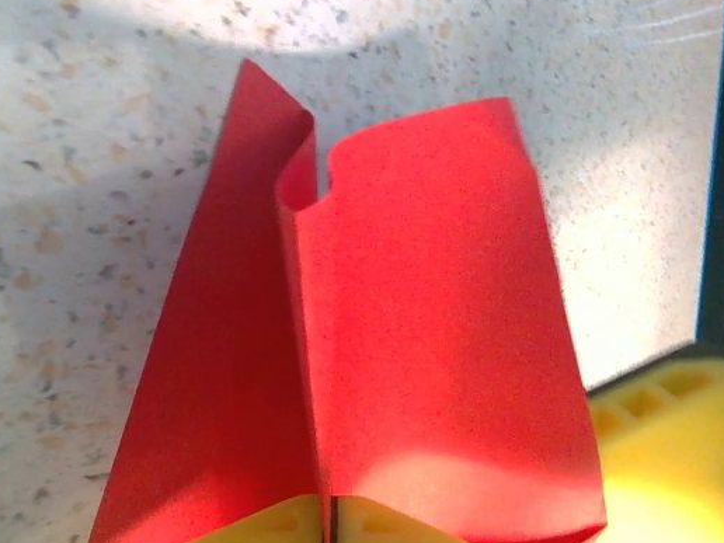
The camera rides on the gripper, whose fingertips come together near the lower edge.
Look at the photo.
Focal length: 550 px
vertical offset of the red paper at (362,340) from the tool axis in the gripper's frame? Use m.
0.016 m up
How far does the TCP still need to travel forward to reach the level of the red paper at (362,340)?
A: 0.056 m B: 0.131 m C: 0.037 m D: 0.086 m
C
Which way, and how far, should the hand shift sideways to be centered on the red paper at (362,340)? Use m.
0.006 m to the right
